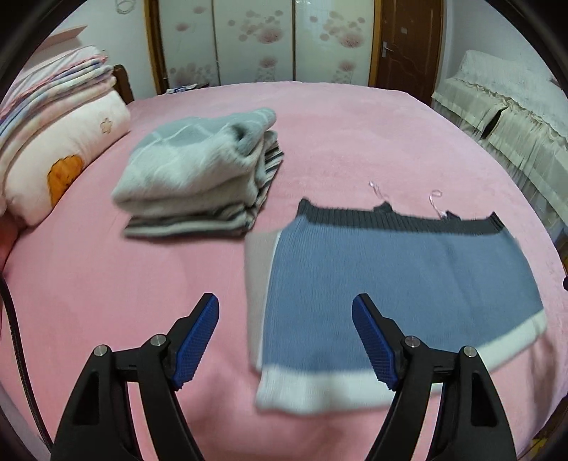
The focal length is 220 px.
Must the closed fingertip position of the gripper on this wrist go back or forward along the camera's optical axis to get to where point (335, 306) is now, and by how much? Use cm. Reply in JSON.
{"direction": "forward", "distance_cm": 6.7}

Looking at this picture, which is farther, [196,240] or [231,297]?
[196,240]

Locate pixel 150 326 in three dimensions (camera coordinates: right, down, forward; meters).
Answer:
(-0.154, 0.098, 0.207)

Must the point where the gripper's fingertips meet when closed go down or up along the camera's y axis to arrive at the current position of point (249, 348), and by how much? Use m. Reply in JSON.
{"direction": "down", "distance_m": 0.068}

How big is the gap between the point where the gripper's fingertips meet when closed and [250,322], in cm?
9.7

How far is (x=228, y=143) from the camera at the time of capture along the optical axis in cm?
23.5

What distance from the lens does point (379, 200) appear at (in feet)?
1.08

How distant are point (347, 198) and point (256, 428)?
33.0 centimetres

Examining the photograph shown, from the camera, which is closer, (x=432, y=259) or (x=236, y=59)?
(x=432, y=259)

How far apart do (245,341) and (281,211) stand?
0.19 metres

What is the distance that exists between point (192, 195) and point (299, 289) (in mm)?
187

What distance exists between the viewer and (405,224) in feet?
0.87

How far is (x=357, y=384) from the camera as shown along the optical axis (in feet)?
0.53

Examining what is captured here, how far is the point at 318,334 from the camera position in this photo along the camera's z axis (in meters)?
0.18

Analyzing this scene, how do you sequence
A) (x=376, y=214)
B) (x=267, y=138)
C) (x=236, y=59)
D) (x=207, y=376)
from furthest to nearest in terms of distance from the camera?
(x=236, y=59)
(x=267, y=138)
(x=376, y=214)
(x=207, y=376)

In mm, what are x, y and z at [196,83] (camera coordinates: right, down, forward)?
(-867, -1585, 1636)

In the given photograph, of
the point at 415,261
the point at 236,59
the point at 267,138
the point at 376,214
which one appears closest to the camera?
the point at 415,261

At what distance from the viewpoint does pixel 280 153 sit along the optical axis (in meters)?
0.40

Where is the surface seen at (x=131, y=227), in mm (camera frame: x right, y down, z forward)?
(-243, -23, 292)

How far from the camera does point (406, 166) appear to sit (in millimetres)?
399

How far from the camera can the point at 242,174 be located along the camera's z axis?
0.862ft

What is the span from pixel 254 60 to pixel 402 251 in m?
2.11

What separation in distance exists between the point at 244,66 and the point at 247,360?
7.260 ft

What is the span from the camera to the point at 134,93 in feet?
4.14

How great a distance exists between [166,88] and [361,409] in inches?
104.17

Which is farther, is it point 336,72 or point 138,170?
point 336,72

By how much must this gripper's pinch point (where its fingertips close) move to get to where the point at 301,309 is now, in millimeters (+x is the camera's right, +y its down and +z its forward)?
(17, 27, 66)
